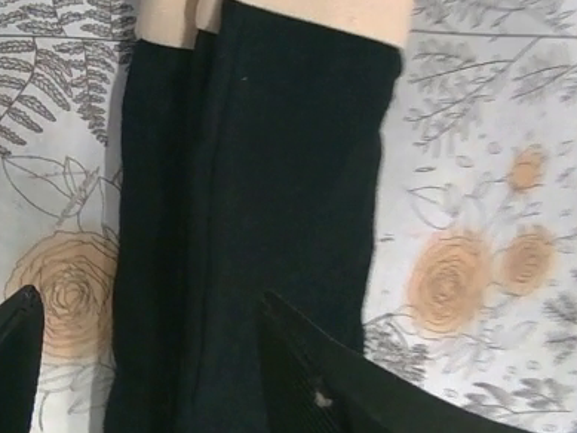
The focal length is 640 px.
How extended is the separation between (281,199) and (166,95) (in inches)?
1.63

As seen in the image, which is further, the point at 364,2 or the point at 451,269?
the point at 451,269

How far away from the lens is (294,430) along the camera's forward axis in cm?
10.9

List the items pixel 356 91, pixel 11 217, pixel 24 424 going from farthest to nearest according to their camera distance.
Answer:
1. pixel 356 91
2. pixel 11 217
3. pixel 24 424

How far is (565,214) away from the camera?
28.8 cm

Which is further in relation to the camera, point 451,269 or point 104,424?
point 451,269

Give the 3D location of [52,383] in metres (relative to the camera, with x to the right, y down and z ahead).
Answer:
(-0.068, 0.049, 0.176)

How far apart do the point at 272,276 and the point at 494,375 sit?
0.145 m

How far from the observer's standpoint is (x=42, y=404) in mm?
176

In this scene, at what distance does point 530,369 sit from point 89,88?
226 millimetres

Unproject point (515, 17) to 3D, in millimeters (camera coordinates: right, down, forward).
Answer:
(80, -72, 250)

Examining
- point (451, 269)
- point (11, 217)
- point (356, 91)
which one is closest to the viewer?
point (11, 217)

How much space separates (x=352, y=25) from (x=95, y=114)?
72 mm

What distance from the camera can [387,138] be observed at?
22.8 centimetres

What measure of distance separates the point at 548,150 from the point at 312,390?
20.8 centimetres

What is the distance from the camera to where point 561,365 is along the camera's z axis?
1.011 ft

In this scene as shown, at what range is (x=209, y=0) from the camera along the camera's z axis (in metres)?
0.159

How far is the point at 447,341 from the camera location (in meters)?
0.265

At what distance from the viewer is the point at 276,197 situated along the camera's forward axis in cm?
17.4

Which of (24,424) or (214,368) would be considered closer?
(24,424)

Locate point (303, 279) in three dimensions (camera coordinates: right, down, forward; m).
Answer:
(0.003, 0.018, 0.190)

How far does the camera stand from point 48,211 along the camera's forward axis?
16.6 centimetres
